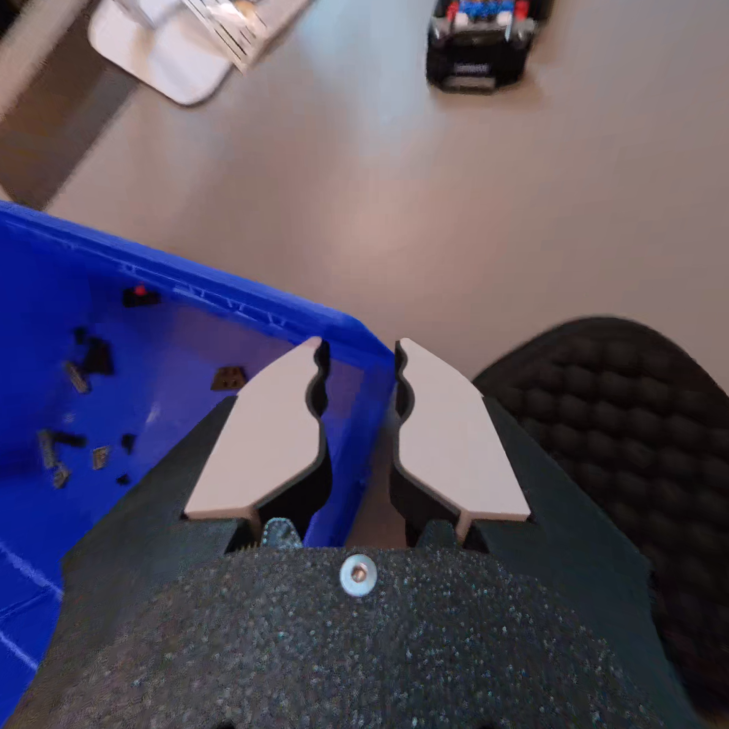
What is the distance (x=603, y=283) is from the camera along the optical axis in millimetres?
180

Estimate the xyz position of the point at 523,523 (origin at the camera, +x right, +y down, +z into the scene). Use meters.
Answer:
(0.032, 0.032, 0.061)

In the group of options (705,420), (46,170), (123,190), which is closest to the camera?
(705,420)

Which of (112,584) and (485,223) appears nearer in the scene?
(112,584)

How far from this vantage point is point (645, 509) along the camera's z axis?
149mm

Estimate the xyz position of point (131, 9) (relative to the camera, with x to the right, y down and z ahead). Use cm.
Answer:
(-19.6, -29.8, 25.7)

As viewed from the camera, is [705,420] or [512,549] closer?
[512,549]

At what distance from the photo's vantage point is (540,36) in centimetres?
20.3

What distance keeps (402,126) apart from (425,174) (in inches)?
1.64

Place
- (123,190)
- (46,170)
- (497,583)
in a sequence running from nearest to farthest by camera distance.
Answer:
(497,583), (123,190), (46,170)

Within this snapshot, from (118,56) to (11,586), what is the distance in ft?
1.400

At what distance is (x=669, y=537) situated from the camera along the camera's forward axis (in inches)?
5.72

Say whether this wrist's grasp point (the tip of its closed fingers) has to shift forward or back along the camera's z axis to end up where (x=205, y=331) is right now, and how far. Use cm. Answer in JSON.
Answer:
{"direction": "forward", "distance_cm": 9.3}

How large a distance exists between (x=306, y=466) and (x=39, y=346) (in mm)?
309

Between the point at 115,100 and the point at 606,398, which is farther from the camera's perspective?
the point at 115,100

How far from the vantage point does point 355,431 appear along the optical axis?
0.503 feet

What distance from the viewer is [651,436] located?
15.1 centimetres

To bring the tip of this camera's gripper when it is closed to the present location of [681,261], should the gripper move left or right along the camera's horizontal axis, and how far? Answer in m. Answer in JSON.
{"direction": "right", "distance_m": 0.180}

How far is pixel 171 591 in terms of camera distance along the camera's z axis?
0.047 metres

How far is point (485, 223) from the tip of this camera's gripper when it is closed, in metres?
0.128

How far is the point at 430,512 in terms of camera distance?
0.223ft

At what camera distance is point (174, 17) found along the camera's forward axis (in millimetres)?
271

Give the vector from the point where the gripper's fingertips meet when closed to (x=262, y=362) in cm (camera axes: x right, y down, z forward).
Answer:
(-7.3, 0.8, 7.9)

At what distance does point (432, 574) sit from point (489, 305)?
17.5 centimetres

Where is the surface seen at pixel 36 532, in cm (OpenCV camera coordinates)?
(-22.9, 11.8, 21.4)

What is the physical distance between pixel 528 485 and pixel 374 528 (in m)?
0.152

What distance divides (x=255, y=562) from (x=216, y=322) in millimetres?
217
